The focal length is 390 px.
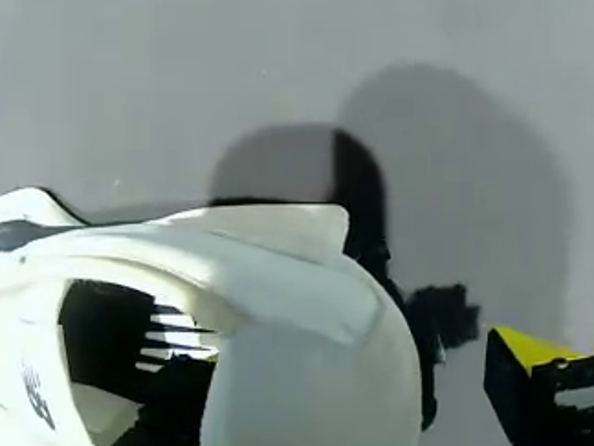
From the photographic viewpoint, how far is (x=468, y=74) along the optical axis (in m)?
0.145

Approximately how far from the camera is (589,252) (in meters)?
0.141

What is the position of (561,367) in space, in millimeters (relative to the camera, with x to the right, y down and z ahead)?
(54, 33, 65)

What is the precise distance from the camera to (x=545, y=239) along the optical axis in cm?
14.4

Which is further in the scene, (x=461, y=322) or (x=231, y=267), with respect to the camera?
(x=461, y=322)

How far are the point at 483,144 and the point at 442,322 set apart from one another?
0.256ft

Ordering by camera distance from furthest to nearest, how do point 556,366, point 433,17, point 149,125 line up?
1. point 149,125
2. point 433,17
3. point 556,366

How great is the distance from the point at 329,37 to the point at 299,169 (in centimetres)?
5.8

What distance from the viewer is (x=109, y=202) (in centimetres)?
17.0

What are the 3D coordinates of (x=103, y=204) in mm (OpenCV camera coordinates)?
(-94, -7, 171)

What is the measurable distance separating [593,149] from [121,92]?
22.4cm

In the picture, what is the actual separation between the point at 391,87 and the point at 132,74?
121mm

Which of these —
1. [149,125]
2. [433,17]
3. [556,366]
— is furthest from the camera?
[149,125]

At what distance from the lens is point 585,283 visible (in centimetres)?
14.2

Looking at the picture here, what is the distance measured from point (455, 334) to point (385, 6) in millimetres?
147

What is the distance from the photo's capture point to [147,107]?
0.165 meters

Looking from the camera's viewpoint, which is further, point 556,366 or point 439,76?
point 439,76

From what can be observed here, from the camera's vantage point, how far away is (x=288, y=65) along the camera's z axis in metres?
0.155

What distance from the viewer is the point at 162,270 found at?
80 millimetres

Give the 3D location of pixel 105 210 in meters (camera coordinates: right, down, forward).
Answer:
(-0.093, -0.004, 0.171)

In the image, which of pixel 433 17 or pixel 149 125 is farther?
pixel 149 125

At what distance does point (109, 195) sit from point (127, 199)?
0.44 inches

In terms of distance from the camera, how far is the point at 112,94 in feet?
0.548
